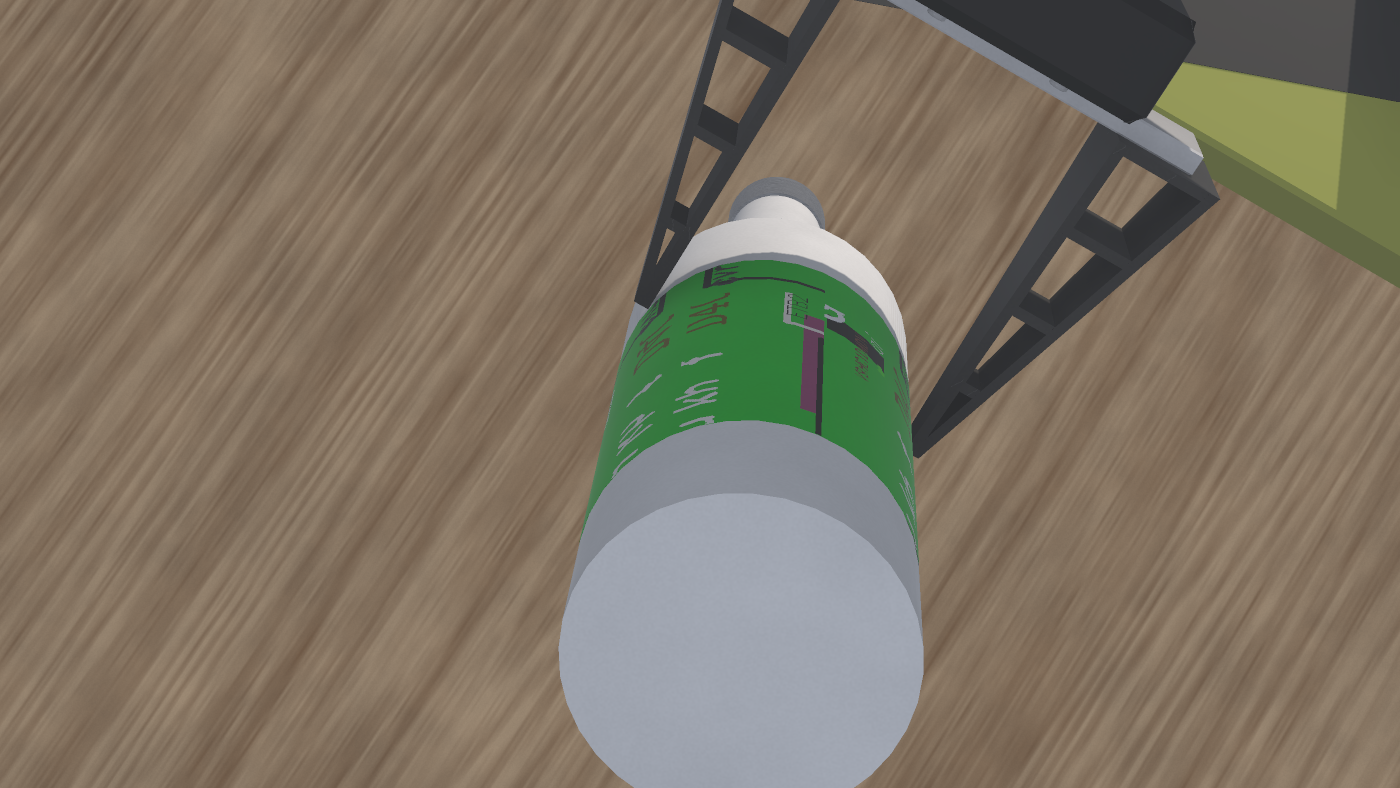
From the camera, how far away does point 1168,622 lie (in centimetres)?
157.0

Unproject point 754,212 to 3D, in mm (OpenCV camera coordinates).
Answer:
(16, -54, 813)

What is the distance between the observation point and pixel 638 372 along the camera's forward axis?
654 mm

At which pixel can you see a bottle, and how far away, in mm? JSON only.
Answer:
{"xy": [752, 519], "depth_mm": 556}

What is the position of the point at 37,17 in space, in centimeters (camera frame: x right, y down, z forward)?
(-40.3, -22.9, 166.3)

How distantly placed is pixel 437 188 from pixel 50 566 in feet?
1.04

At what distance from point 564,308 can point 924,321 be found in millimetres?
213

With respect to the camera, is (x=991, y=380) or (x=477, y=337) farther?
(x=477, y=337)

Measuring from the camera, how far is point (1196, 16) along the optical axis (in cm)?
95.5

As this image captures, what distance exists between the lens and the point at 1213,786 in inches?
60.89

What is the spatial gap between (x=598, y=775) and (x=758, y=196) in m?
0.77

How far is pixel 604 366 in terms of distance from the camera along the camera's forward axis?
1.61 meters

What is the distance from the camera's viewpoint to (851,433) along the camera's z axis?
604mm

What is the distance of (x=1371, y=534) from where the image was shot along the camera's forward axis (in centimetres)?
158.4

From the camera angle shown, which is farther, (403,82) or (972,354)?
(403,82)

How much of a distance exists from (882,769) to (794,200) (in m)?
0.78

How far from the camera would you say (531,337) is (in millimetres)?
1612
